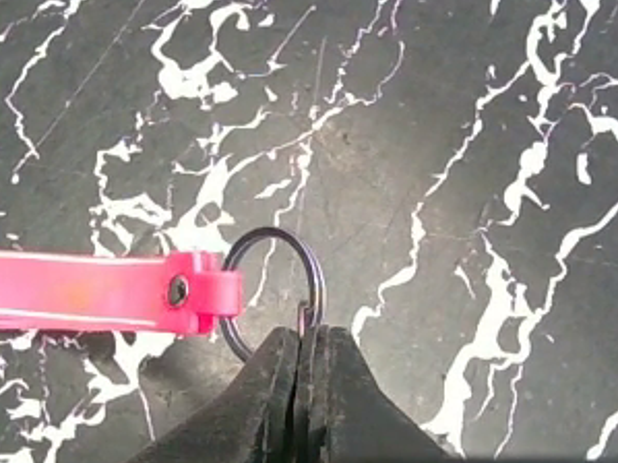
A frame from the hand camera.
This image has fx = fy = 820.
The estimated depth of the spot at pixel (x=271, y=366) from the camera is 0.119 meters.
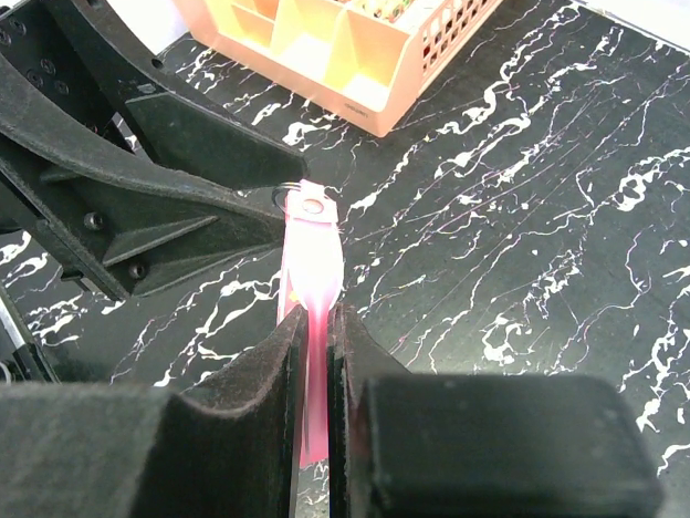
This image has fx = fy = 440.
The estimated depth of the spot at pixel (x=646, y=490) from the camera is 0.029 meters.
